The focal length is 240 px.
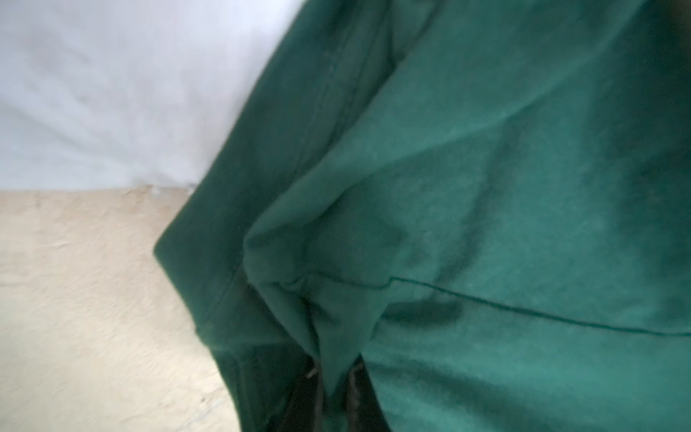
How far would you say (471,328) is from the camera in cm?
8.1

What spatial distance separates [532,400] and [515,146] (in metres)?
0.086

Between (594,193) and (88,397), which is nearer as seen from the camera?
(594,193)

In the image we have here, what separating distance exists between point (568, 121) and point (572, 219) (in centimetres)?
2.8

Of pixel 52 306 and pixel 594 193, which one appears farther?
pixel 52 306

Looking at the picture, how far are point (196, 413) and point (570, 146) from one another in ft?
0.542

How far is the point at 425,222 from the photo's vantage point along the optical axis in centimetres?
7.9

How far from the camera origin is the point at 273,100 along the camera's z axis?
0.076m

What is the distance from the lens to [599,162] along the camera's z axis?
2.84 inches

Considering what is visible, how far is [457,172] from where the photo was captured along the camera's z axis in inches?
2.97

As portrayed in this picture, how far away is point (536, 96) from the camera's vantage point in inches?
2.74

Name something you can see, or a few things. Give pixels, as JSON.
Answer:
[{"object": "white t-shirt", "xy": [112, 93]}]

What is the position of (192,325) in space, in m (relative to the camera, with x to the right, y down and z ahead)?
(-0.056, 0.044, 0.097)

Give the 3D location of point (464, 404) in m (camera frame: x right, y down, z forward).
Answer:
(0.050, 0.069, 0.091)

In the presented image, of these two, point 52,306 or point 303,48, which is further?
point 52,306

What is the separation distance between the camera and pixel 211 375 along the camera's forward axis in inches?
3.93

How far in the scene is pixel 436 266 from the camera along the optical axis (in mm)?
81

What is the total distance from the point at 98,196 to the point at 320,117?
3.45 inches
